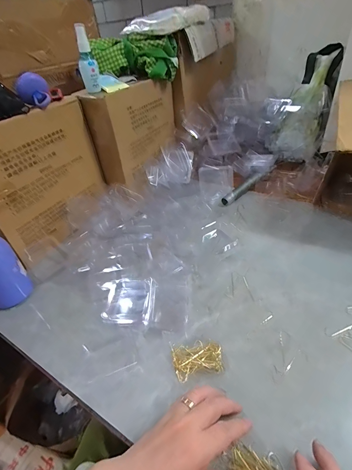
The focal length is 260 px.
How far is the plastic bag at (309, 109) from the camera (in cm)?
76.6
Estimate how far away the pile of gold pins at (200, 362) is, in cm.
36.2
